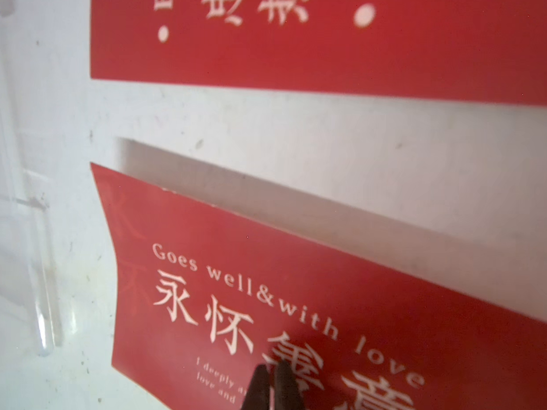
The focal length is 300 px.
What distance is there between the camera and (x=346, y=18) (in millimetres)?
69

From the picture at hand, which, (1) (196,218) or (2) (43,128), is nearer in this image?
(1) (196,218)

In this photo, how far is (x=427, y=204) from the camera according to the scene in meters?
0.069

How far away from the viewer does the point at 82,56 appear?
11.4 centimetres

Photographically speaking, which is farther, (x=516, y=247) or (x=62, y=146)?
(x=62, y=146)

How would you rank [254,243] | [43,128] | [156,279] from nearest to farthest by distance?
[254,243] → [156,279] → [43,128]

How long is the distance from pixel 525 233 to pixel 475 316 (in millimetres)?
20

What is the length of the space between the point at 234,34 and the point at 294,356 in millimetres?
88

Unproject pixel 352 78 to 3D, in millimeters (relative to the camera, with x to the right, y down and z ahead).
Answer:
(19, -28, 70)

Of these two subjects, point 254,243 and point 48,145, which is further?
point 48,145

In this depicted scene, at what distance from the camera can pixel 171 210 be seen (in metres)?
0.100

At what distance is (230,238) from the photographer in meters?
0.092

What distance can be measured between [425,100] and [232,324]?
0.082 metres

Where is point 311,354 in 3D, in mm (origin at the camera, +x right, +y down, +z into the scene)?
(11, 41, 86)

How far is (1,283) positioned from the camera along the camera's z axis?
0.613ft

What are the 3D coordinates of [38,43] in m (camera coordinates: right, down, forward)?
(-0.097, -0.063, 0.125)

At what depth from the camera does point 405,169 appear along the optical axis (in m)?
0.070

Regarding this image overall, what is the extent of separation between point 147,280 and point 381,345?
8.5cm

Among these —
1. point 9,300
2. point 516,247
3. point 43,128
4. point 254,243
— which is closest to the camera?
point 516,247

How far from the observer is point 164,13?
0.092 metres

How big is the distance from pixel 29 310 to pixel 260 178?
0.177m

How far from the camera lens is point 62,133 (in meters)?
0.128

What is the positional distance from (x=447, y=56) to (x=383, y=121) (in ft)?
0.055
